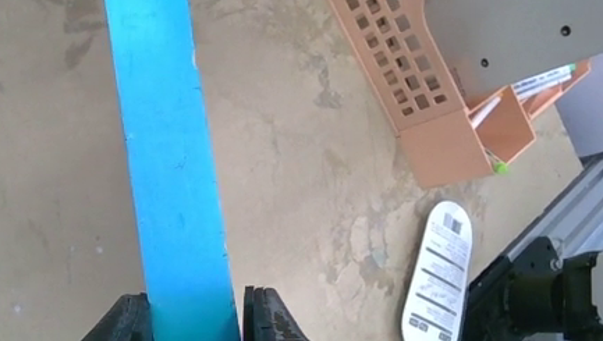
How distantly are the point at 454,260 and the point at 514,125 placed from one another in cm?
14.8

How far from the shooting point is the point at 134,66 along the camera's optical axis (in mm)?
133

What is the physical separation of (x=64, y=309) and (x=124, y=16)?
32.4cm

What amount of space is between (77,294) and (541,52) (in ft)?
1.337

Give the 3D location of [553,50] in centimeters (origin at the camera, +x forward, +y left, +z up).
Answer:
(49.8, -19.6, 9.3)

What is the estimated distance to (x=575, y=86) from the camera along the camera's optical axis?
84.8cm

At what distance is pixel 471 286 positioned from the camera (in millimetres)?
663

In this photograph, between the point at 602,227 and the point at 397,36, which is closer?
the point at 397,36

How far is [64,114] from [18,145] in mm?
42

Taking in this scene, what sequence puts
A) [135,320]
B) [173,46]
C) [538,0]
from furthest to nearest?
[538,0] → [173,46] → [135,320]

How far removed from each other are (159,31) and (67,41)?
0.348 metres

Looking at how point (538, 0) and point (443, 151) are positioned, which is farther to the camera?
point (443, 151)

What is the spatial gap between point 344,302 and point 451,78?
0.226m

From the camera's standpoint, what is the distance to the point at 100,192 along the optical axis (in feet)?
1.428

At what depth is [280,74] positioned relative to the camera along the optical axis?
1.846 ft

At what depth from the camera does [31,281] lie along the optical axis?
39.3cm

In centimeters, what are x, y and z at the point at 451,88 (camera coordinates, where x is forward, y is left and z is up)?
(56.7, -13.4, 7.4)

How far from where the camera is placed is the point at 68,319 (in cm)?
40.3

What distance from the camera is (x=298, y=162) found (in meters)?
0.554

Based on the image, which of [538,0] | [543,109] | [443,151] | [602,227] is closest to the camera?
[538,0]

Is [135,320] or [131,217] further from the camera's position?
[131,217]

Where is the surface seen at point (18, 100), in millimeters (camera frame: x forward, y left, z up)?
(413, 204, 50)

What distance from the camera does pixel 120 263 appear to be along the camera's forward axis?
43.3 centimetres
